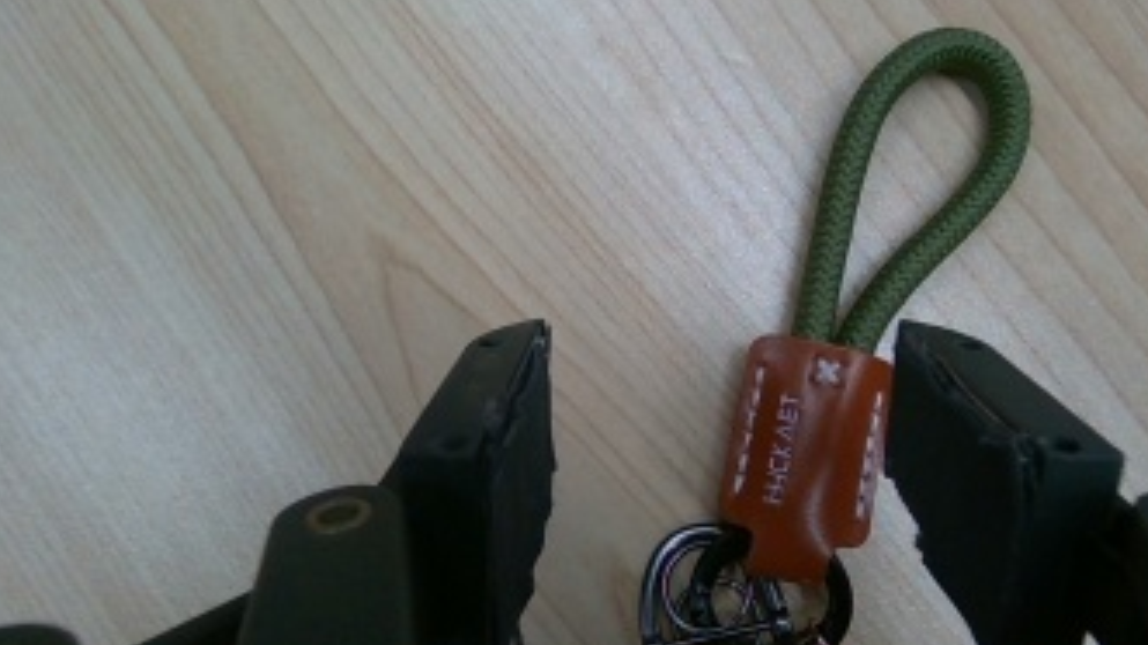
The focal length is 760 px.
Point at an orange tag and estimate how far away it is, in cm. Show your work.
Pixel: (802, 459)
Opposite edges: (781, 576), (827, 345)
Size in the image = sqrt((827 - 781)^2 + (576 - 345)^2) = 236 px
True size ≈ 3.9 cm
Distance = focal length * true size / size in the image = 760 * 3.9 / 236 = 12.6 cm
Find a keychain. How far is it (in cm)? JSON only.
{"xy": [743, 636], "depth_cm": 12.7}
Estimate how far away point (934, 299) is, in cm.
13.9
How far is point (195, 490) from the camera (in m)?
0.134
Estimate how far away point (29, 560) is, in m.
0.132
